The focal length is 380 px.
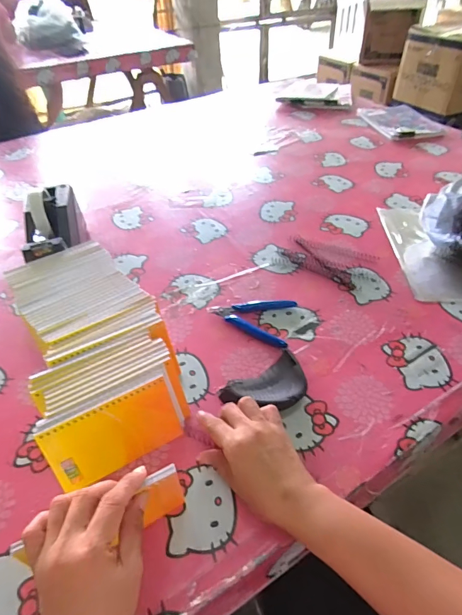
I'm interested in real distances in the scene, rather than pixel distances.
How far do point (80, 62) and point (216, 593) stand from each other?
2.155m

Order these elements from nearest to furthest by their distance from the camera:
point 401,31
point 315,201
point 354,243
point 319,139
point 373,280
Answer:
point 373,280 → point 354,243 → point 315,201 → point 319,139 → point 401,31

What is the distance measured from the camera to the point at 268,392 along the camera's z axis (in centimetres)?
44.8

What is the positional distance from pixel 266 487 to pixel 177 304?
31.2cm

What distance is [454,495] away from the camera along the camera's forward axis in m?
1.099

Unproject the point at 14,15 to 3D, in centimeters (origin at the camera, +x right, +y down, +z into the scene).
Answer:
(-115.5, -155.7, 203.6)

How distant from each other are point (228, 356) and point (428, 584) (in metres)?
0.302

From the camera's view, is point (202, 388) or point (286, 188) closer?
point (202, 388)

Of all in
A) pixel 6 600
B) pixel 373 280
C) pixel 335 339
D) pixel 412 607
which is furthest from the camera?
pixel 373 280

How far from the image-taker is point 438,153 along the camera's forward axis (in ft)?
3.019

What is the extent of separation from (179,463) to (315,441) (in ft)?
0.488

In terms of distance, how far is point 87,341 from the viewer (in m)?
0.433

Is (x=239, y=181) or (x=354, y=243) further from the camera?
(x=239, y=181)

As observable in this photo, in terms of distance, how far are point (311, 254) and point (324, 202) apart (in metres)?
0.191

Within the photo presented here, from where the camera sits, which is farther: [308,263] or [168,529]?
[308,263]

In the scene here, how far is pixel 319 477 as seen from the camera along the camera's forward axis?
393 millimetres

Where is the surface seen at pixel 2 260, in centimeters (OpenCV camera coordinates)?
(-40.5, -8.3, 67.8)

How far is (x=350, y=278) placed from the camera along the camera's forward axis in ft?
1.965

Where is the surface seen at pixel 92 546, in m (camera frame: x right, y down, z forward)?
(-0.094, 0.163, 0.260)

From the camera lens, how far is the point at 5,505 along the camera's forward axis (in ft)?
1.259

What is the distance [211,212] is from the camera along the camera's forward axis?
760 millimetres

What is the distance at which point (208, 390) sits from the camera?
0.470 m

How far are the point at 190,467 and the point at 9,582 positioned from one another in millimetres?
182
